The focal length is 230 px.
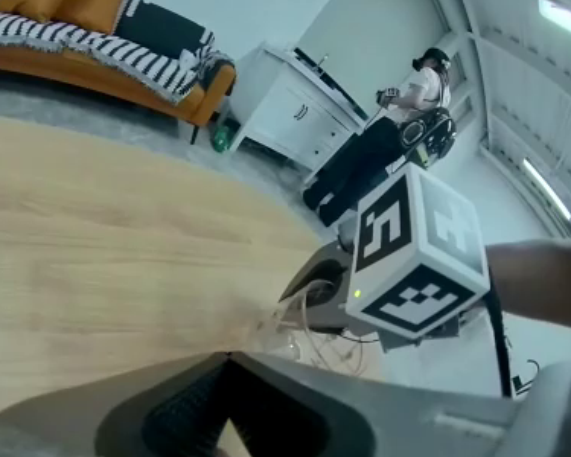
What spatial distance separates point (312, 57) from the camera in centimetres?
190.7

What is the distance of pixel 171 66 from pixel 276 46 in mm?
987

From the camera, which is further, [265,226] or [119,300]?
[265,226]

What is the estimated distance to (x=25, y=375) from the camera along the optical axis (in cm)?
6.7

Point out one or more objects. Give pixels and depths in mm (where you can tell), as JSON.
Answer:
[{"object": "white cabinet", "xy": [283, 101], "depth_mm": 1541}, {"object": "orange sofa", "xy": [66, 64], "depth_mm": 616}, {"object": "bowl", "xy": [288, 335]}]

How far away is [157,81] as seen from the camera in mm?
903

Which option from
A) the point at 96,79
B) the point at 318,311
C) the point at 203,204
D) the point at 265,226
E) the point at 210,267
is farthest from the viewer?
the point at 96,79

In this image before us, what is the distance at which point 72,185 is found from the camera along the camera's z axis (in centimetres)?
17.3

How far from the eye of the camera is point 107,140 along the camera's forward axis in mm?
251

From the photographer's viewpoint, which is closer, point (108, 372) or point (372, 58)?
point (108, 372)

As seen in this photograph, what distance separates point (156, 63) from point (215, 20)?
726 mm

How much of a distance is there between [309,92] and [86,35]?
1412mm

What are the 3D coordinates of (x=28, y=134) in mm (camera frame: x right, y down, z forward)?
(-298, -122, 157)

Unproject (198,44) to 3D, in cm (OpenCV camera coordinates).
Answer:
(-51.5, -128.1, 127.4)

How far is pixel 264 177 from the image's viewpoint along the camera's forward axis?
5.681 ft

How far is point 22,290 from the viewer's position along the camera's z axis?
9.2 cm

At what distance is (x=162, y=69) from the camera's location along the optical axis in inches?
36.36

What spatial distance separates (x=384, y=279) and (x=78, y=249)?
0.749ft
